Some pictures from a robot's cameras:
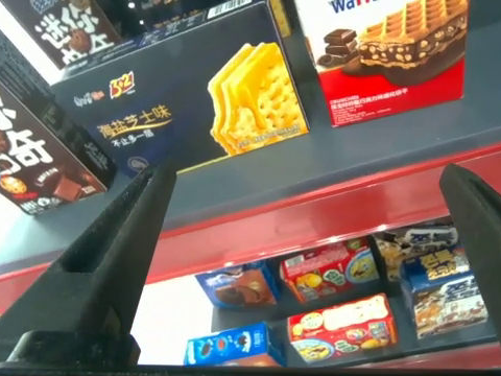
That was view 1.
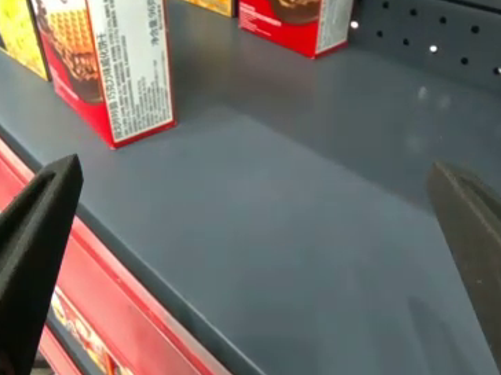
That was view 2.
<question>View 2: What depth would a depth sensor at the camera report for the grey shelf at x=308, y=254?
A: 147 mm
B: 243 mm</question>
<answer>B</answer>
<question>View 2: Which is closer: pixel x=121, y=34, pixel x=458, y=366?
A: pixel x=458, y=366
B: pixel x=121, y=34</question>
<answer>A</answer>
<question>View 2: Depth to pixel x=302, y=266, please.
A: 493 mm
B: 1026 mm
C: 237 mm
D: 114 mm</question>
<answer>C</answer>
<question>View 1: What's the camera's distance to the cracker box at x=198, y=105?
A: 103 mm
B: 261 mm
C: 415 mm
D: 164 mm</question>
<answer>B</answer>
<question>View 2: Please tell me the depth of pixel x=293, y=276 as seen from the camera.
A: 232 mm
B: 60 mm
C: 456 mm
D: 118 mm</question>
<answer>A</answer>
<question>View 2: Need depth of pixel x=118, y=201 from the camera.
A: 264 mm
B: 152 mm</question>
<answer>A</answer>
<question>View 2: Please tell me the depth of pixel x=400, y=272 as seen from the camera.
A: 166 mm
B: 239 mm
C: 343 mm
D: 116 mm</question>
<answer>B</answer>
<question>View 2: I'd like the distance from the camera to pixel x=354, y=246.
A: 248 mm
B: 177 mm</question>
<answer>A</answer>
